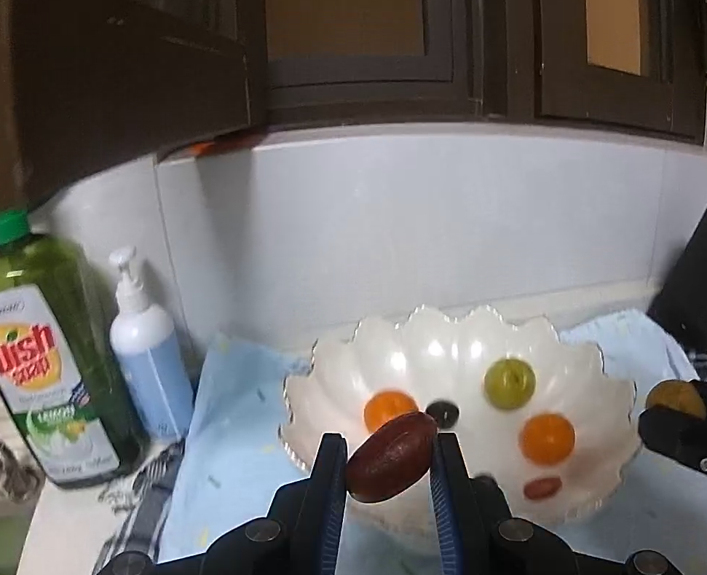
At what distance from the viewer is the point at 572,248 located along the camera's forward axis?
487 millimetres

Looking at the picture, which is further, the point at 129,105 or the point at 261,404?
the point at 261,404

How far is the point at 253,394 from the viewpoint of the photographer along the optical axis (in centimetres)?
42.8

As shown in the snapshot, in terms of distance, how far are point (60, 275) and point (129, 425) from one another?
0.151 metres

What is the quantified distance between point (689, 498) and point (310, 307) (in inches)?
15.54

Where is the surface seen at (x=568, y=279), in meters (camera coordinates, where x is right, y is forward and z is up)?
(0.261, 0.503, 0.014)

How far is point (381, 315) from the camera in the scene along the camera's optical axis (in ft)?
1.529

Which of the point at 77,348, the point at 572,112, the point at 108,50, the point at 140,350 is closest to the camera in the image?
the point at 108,50

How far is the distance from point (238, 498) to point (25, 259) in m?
0.250

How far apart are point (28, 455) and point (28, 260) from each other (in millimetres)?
249

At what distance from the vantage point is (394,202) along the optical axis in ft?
1.379

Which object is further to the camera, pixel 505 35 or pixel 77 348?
pixel 505 35

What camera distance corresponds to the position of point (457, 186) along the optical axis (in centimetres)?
42.7

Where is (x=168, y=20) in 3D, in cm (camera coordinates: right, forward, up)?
(-9.4, 18.3, 13.6)

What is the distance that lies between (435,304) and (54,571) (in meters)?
0.451

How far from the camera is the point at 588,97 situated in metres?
0.482

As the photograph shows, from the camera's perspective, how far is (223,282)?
41.3 centimetres

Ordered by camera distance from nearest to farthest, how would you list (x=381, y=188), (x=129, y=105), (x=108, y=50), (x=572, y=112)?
(x=108, y=50) → (x=129, y=105) → (x=381, y=188) → (x=572, y=112)

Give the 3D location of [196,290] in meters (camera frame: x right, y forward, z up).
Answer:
(-0.150, 0.410, -0.001)

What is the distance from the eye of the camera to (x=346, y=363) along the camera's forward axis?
0.412m

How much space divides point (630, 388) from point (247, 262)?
0.354 metres

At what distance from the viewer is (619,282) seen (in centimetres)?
52.5

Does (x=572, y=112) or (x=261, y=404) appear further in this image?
(x=572, y=112)
